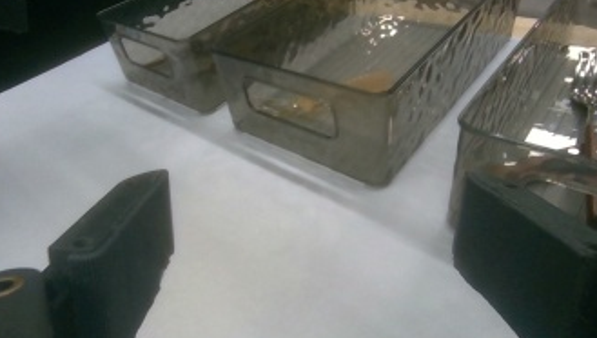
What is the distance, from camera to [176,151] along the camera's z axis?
334mm

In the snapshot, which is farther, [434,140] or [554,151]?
[434,140]

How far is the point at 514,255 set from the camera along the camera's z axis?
80 millimetres

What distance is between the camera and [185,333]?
0.697 feet

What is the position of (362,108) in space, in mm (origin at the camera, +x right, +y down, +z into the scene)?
(37, -36, 232)

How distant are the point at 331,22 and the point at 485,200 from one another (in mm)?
359

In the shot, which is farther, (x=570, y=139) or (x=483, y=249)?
(x=570, y=139)

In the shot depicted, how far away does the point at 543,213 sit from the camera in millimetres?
78

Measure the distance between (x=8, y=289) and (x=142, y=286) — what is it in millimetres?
24

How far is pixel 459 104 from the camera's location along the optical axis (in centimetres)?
32.9

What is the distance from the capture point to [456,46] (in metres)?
0.282

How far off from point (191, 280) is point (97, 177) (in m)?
0.149

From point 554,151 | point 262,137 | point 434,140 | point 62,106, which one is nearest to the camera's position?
point 554,151

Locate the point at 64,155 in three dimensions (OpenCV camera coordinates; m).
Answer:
(-0.218, -0.013, 0.352)

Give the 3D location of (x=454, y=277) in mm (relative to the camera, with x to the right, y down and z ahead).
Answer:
(85, 59, 219)

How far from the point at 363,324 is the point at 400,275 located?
3.6cm

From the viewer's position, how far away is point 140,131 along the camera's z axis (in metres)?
0.365

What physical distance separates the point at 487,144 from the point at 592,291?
5.18 inches

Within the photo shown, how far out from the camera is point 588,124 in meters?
0.273

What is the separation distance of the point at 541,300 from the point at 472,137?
0.422 feet

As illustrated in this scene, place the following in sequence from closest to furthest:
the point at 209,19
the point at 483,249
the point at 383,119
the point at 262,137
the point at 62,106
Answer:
the point at 483,249
the point at 383,119
the point at 262,137
the point at 62,106
the point at 209,19

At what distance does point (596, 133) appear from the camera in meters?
0.263
